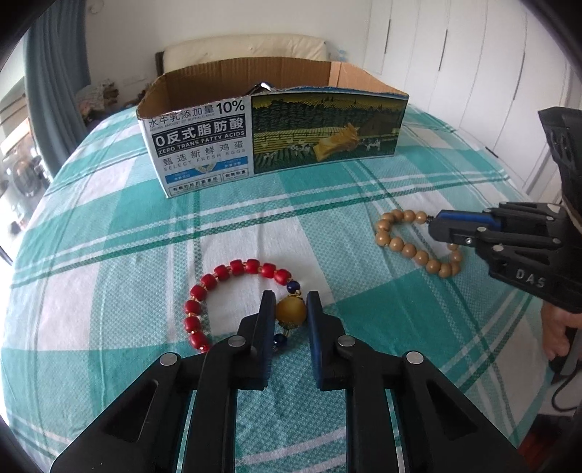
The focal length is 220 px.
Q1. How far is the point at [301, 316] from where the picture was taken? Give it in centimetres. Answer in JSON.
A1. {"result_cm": 11.5}

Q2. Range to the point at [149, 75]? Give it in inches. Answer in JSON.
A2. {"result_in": 56.9}

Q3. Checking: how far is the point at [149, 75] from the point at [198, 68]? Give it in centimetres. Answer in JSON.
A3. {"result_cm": 223.6}

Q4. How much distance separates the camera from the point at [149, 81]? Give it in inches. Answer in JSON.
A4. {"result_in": 58.7}

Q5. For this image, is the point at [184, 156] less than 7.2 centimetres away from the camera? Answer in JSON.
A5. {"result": false}

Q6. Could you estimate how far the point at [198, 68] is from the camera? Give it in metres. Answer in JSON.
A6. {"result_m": 0.234}

